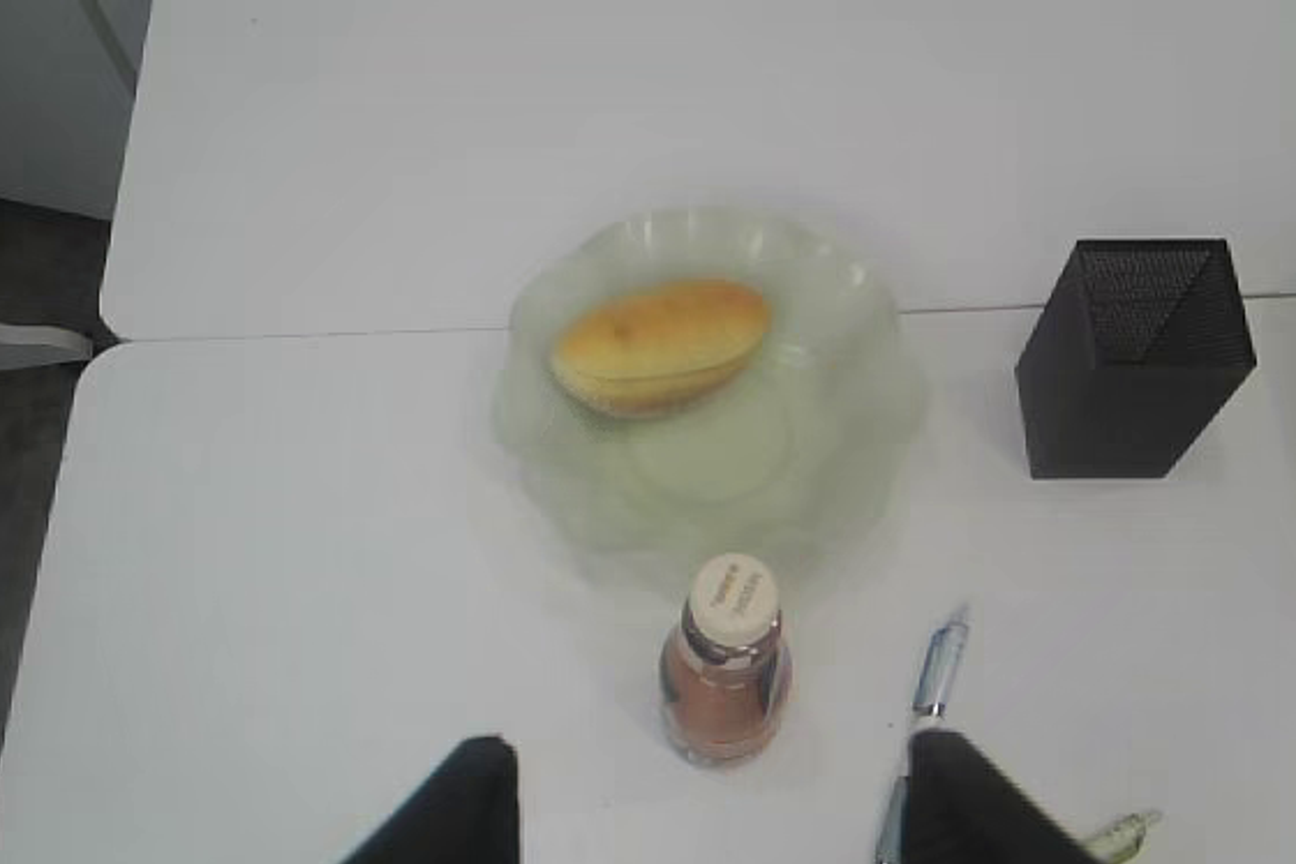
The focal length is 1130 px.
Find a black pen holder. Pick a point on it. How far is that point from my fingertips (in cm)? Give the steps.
Where the fingertips would meet: pixel (711, 816), depth ≈ 12.0 cm
Black pen holder: pixel (1153, 336), depth ≈ 60.3 cm
Forward = object depth − fingertip depth = 60.3 − 12.0 = 48.3 cm
Right of the fingertips ≈ 24.2 cm
Down from the fingertips ≈ -12.7 cm
Distance = √(forward² + right² + down²) = √(48.3² + 24.2² + (-12.7)²) = 55.5 cm
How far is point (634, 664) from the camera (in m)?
0.561
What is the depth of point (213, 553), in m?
0.587
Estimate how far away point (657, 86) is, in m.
0.717
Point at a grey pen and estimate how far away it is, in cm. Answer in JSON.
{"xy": [943, 657], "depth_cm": 55.4}
